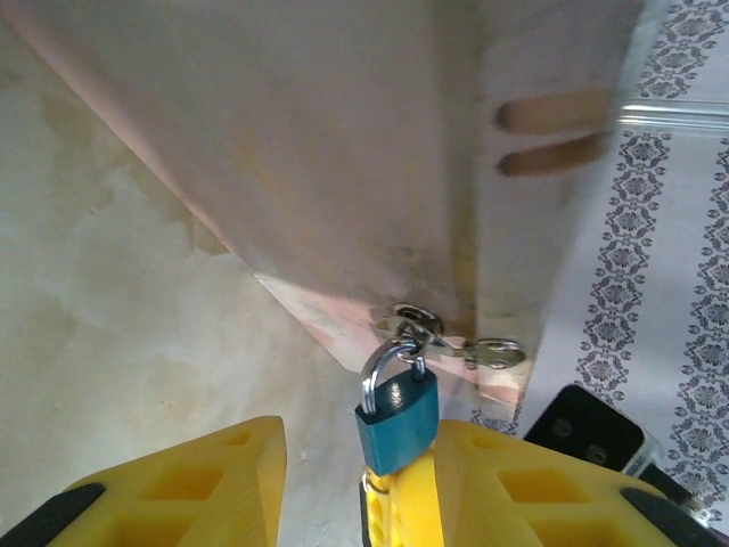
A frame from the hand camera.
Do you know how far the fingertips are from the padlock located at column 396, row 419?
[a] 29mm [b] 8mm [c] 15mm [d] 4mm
[a] 29mm
